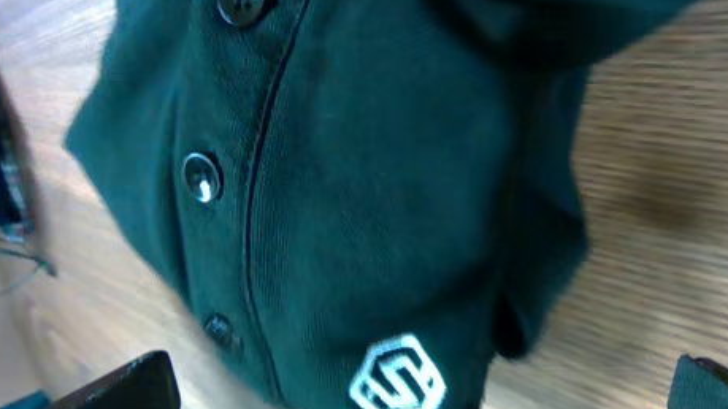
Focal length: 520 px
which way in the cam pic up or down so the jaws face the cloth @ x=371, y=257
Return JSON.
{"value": "up"}
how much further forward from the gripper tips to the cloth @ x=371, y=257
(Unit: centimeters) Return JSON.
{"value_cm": 1.7}
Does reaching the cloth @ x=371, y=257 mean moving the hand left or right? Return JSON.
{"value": "left"}
